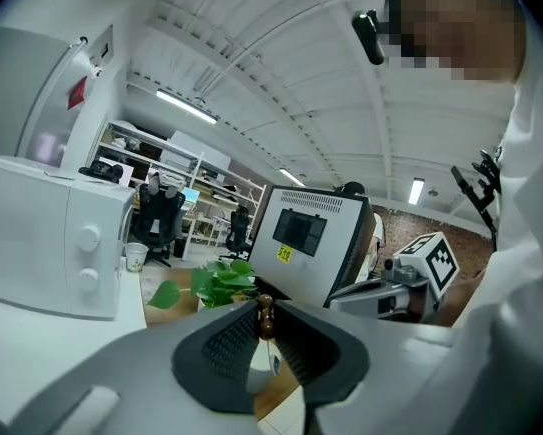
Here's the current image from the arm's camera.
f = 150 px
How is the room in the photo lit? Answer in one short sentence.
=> It is brightly lit by long ceiling lights.
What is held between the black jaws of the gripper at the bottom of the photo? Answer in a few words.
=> A small shiny brown object
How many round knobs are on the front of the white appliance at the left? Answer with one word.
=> Two
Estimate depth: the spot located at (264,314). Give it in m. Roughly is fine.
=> 0.1
